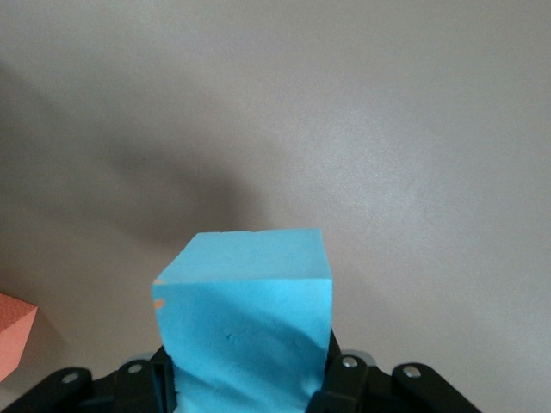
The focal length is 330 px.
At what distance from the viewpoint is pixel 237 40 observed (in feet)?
0.80

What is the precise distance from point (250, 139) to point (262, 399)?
0.598ft

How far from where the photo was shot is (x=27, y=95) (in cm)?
24.5

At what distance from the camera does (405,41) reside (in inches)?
9.66

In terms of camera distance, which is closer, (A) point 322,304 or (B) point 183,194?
(A) point 322,304

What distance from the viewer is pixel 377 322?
0.29 m

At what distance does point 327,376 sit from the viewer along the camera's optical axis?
0.348 feet

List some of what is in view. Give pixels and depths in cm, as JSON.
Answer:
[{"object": "sky-blue foam cube", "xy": [245, 314], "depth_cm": 11.2}]

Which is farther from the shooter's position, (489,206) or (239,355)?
(489,206)

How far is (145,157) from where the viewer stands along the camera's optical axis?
0.26 meters

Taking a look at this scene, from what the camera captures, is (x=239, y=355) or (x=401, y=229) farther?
(x=401, y=229)

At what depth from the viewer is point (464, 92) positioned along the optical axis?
253 mm

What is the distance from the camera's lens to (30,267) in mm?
269

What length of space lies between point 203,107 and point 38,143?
5.10 inches

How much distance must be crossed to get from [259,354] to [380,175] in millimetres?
187

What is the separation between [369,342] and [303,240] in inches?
7.41

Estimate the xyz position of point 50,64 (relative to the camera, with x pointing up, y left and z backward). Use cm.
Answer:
(10.5, 16.6, -24.2)

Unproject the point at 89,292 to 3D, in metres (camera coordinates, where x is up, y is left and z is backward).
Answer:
(-0.070, 0.156, -0.274)
